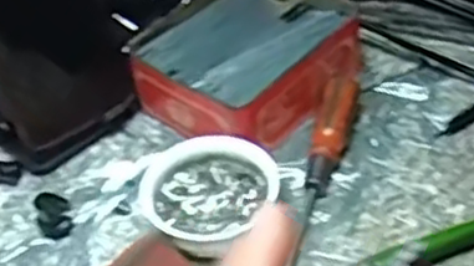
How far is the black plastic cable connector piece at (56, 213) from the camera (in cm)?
47.3
